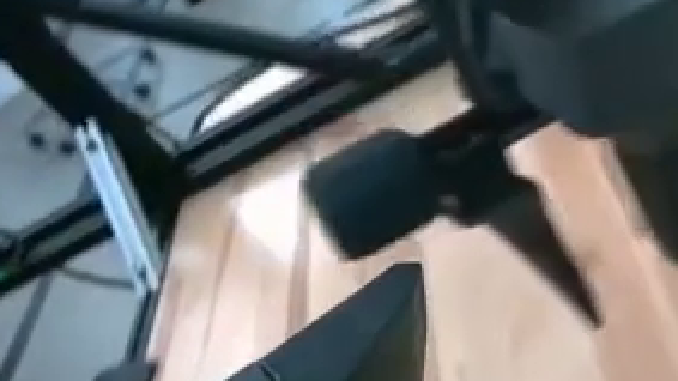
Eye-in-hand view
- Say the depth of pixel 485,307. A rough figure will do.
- 44 cm
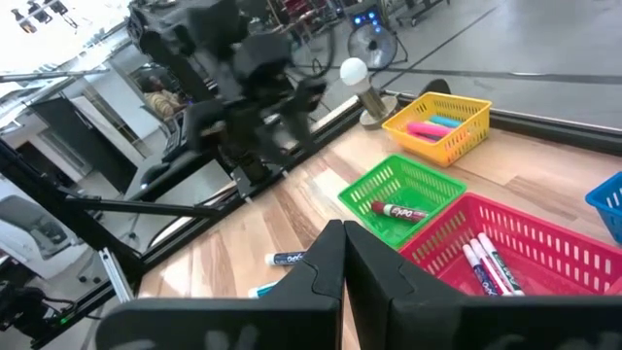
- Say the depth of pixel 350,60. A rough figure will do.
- 65 cm
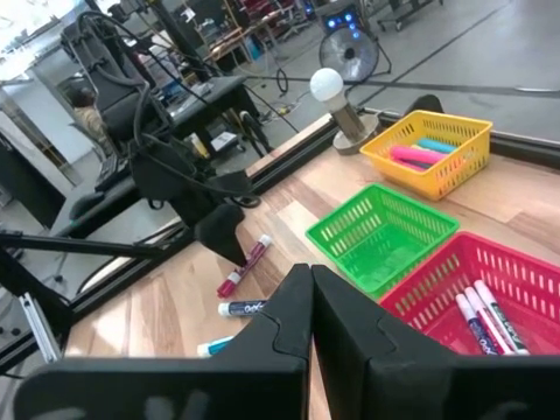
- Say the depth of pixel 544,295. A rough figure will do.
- 29 cm
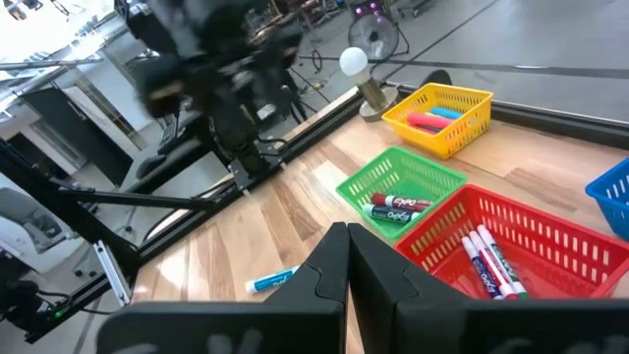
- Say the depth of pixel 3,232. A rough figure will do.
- 302 cm
